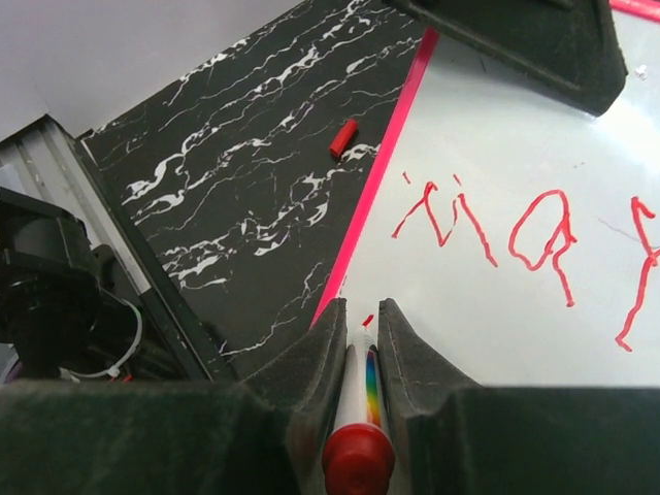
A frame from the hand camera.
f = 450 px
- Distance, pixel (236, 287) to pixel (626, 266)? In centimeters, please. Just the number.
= 29.7
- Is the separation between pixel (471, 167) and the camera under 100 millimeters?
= No.
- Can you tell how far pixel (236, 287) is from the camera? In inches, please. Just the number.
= 15.0
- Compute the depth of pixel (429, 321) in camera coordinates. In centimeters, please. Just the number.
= 17.7
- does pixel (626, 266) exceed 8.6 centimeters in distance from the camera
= Yes.
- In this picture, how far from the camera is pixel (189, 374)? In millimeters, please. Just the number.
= 354
